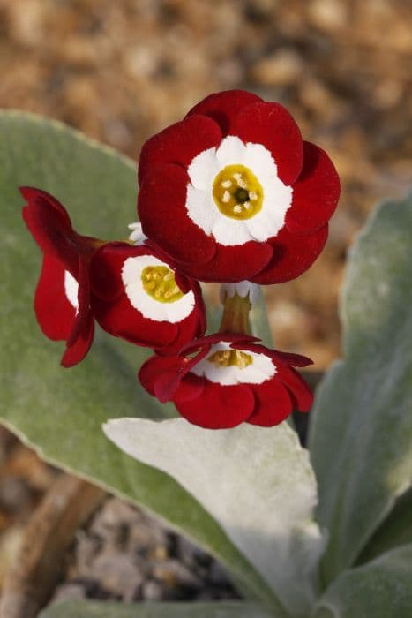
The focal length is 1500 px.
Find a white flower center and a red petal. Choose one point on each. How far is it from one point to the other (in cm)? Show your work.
White flower center: pixel (224, 195), depth ≈ 20.3 cm
Red petal: pixel (172, 216), depth ≈ 19.7 cm
Offset in the image plane ≈ 0.8 cm
Depth offset = 20.3 − 19.7 = 0.6 cm
Distance = √(offset in the image plane² + depth offset²) = √(0.8² + 0.6²) = 1.0 cm
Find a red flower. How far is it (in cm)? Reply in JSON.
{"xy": [236, 191], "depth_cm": 20.5}
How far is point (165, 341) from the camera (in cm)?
20.8
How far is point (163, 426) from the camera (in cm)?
22.0
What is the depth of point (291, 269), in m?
0.198
